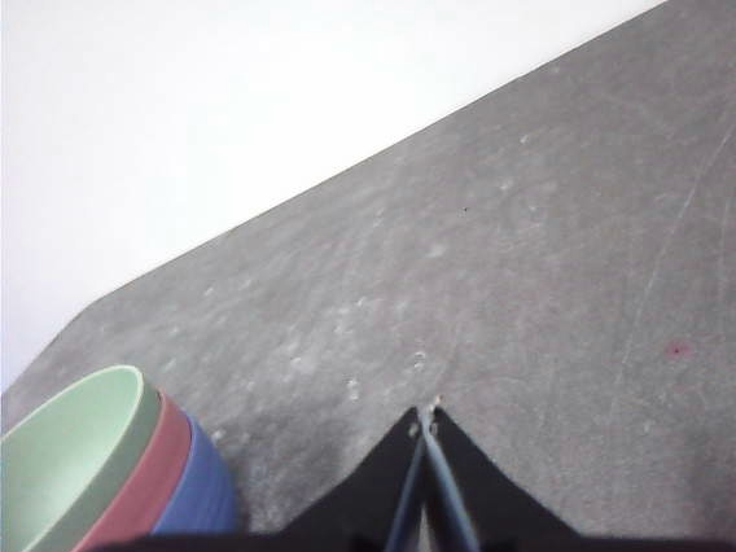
1. Which should be considered farther from the gripper's fingertips, the green bowl near (70, 454) or the blue bowl near (202, 502)?
The green bowl
2. In the image, which vertical direction moves the gripper toward the red bowl near (143, 498)?
Down
3. right or left: the red bowl near (143, 498) position relative to gripper in the photo?
Left
